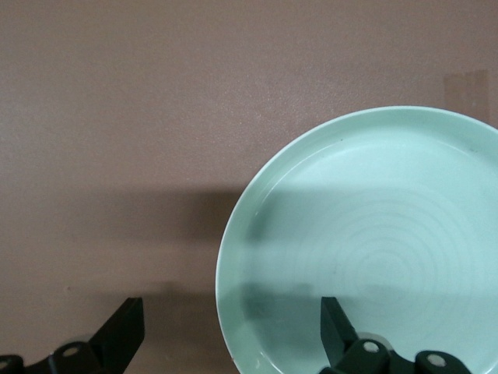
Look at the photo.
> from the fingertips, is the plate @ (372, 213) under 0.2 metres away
yes
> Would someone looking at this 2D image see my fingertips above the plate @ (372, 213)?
no
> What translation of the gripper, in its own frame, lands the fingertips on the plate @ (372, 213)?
right 0.077 metres; up 0.049 metres; forward 0.006 metres
